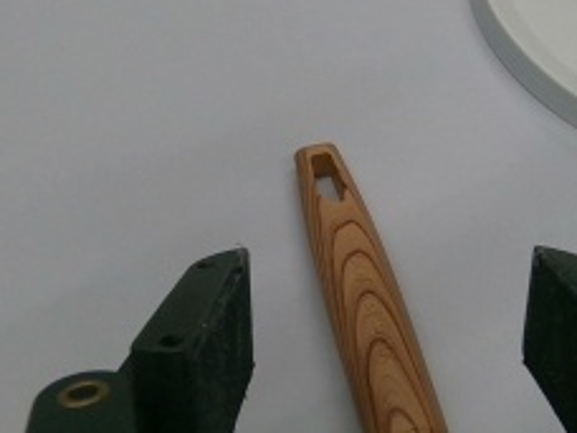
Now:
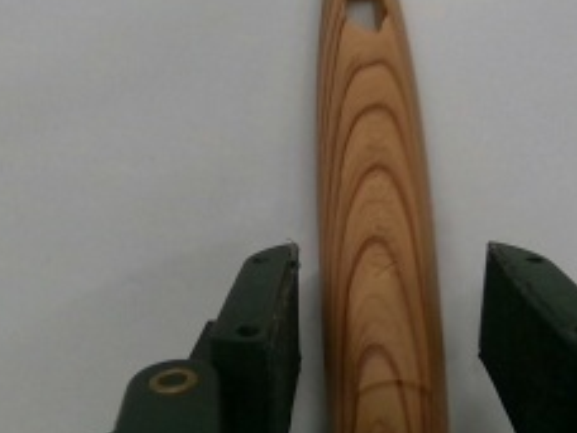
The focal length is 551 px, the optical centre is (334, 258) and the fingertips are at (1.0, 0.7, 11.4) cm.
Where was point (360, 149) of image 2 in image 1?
[352, 282]
